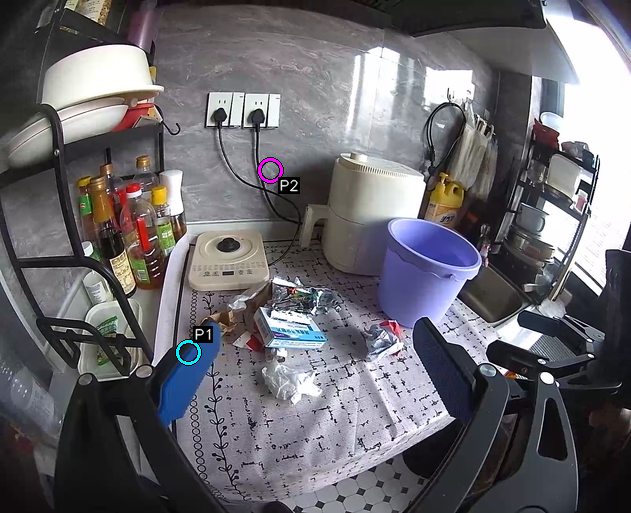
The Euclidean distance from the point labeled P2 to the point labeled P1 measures 57.3 cm.
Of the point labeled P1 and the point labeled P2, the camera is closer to the point labeled P1.
